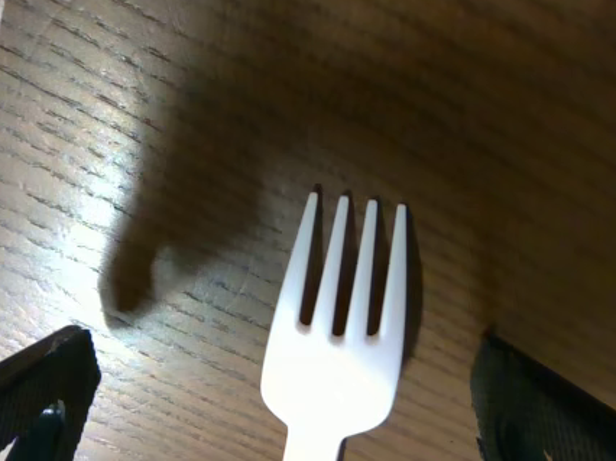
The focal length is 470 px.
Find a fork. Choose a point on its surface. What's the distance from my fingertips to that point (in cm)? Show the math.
Where the fingertips would meet: pixel (276, 371), depth ≈ 9.5 cm
Fork: pixel (328, 386), depth ≈ 8.8 cm
Ahead = object depth - fingertip depth = 8.8 - 9.5 = -0.7 cm
Right of the fingertips ≈ 1.0 cm
Down from the fingertips ≈ 0.0 cm
Distance = √(ahead² + right² + down²) = √((-0.7)² + 1.0² + 0.0²) = 1.2 cm
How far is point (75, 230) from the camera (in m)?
0.093
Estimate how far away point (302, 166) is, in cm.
8.1
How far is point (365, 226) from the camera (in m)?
0.083
